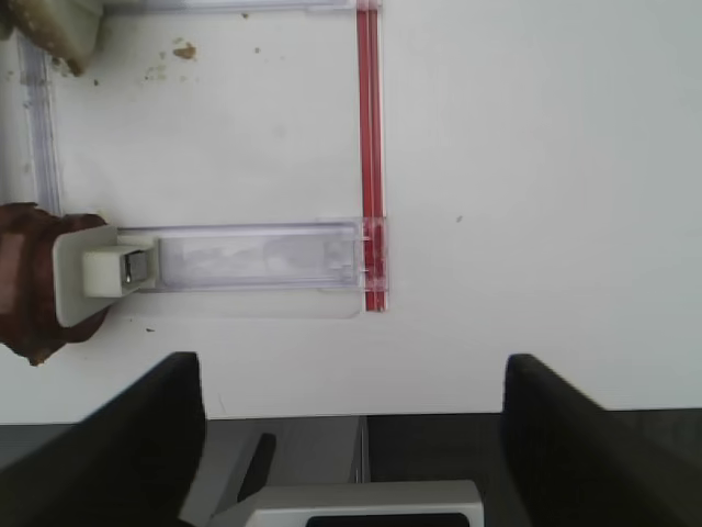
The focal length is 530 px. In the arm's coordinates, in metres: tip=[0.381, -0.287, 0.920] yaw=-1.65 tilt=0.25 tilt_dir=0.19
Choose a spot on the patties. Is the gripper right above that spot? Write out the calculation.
Patties: at (27, 286)
Where the gripper would land: (372, 268)
Offset right in the image ≈ -0.138 m
Offset up in the image ≈ 0.003 m
Image right, in the arm's axes = (cos(yaw), sin(yaw)) = (cos(-1.65), sin(-1.65)) = (-0.079, -0.997)
Image up, in the arm's axes = (-sin(yaw), cos(yaw)) = (0.997, -0.079)
Move = offset right × image right + offset up × image up = -0.138 × (-0.079, -0.997) + 0.003 × (0.997, -0.079) = (0.014, 0.137) m
Target = tip + move = (0.381, -0.287) + (0.014, 0.137) = (0.395, -0.150) m
Length of the move = √(0.014² + 0.137²) = 0.138 m
Lined up (within 0.02 m)? 0.138 ≥ 0.02, so no
